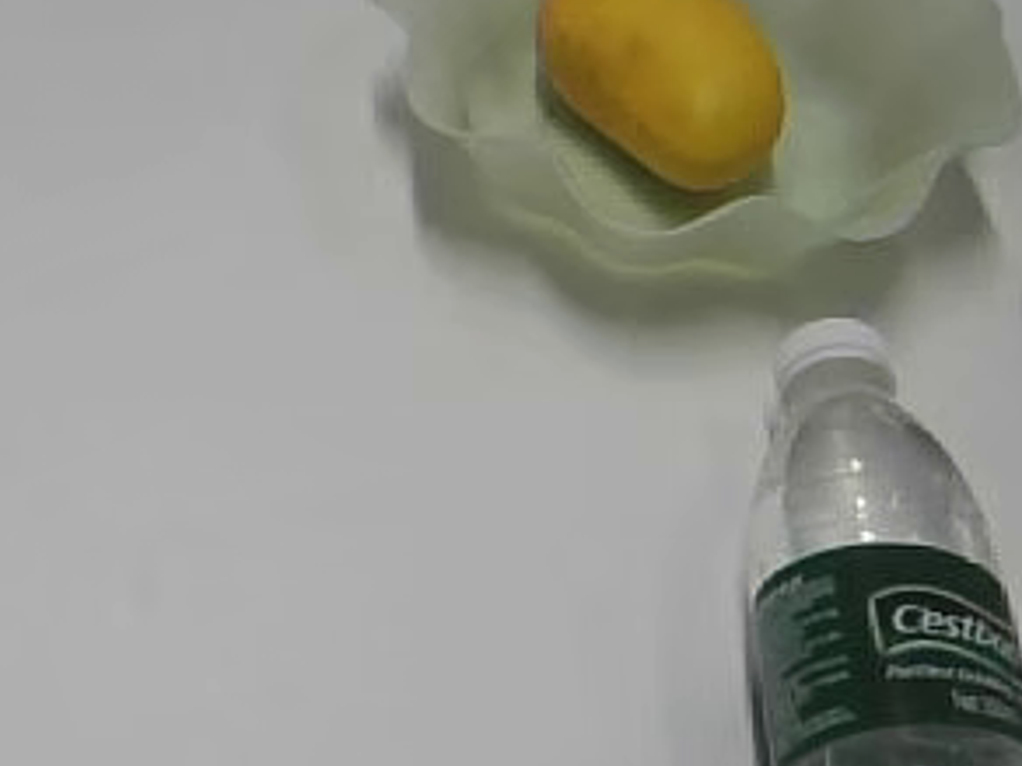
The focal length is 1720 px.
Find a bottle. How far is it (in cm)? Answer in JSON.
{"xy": [908, 760], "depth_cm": 36.7}
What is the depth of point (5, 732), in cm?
41.3
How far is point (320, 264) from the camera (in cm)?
54.2
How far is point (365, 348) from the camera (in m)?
0.517
